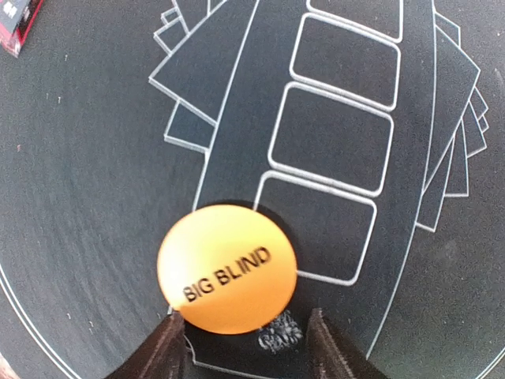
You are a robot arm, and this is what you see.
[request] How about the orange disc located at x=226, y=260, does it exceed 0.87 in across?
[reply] yes
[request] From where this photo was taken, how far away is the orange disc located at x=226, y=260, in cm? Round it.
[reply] 8 cm
